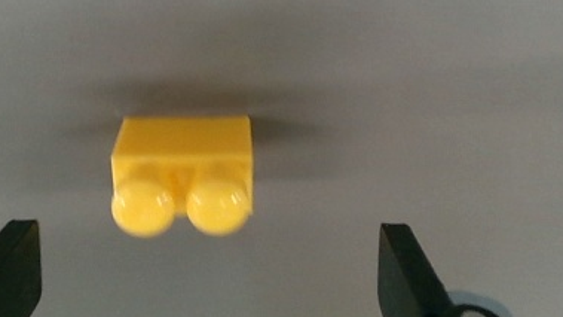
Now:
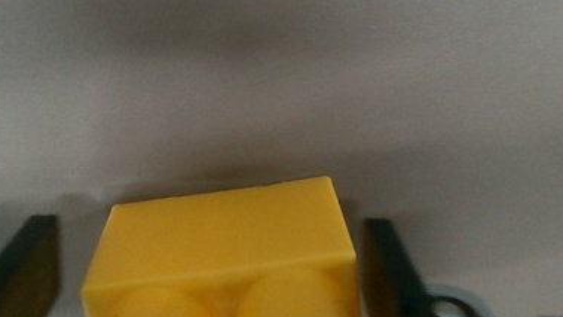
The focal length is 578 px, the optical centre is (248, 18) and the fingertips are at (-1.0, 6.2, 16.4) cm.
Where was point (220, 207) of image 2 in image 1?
[185, 126]
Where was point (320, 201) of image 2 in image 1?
[240, 128]
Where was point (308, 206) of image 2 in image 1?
[233, 129]
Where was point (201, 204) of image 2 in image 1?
[174, 124]
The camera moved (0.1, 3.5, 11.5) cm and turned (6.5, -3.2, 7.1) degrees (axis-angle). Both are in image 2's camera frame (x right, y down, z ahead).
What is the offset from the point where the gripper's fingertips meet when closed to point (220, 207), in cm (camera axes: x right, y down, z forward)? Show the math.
In image 1: (185, 126)
Lens distortion: small
Corrected for the turn = (185, 126) rotated by (-6.5, 3.2, -7.1) degrees = (234, 200)
Parallax in x = 234 - 220 = 14 px
Pixels from centre = 234 - 248 = -14 px
Depth = (focal length × move right - pixels from centre × move ahead) / parallax = (578 × 0.1 - (-14) × 11.5) / 14 = (57.8 - (-161)) / 14 = 218.8 / 14 = 15.6 cm
Right of the camera = (x - centre x) × depth / focal length = (220 - 248) × 15.6 / 578 = -0.8 cm
Down from the camera = (y - centre y) × depth / focal length = (207 - 18) × 15.6 / 578 = 5.1 cm
Offset = (right, down, depth) - fingertips = (-0.8, 5.1, 15.6) - (-1.0, 6.2, 16.4) = (0.2, -1.1, -0.8) cm
Between the fingers? maybe
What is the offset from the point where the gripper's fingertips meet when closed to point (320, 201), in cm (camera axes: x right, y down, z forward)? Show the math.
In image 1: (240, 128)
Lens distortion: small
Corrected for the turn = (240, 128) rotated by (-6.5, 3.2, -7.1) degrees = (291, 196)
Parallax in x = 291 - 320 = -29 px
Pixels from centre = 291 - 248 = 43 px
Depth = (focal length × move right - pixels from centre × move ahead) / parallax = (578 × 0.1 - 43 × 11.5) / (-29) = (57.8 - 494.5) / (-29) = -436.7 / (-29) = 15.1 cm
Right of the camera = (x - centre x) × depth / focal length = (320 - 248) × 15.1 / 578 = 1.9 cm
Down from the camera = (y - centre y) × depth / focal length = (201 - 18) × 15.1 / 578 = 4.8 cm
Offset = (right, down, depth) - fingertips = (1.9, 4.8, 15.1) - (-1.0, 6.2, 16.4) = (2.9, -1.4, -1.3) cm
Between the fingers? maybe
